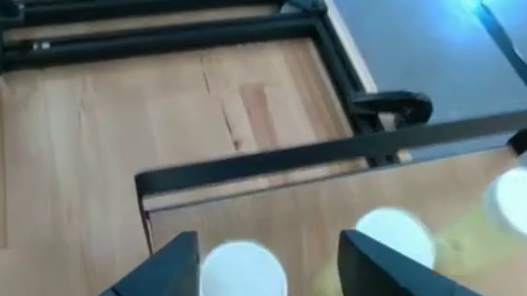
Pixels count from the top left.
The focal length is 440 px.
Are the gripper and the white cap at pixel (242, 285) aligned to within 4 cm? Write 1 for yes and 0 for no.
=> 1
